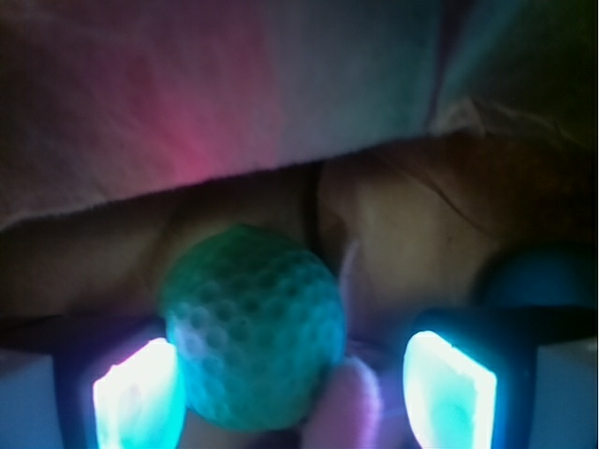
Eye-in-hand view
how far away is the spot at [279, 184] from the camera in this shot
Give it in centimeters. It's 8.5cm away.
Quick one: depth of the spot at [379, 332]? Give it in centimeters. The depth is 8.5cm.
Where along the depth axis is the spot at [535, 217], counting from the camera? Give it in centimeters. Looks like 9.0cm.
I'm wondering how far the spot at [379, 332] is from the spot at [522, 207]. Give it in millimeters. That's roughly 58mm.
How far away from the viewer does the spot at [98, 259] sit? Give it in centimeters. Depth: 7.4cm.
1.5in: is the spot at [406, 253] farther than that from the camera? yes
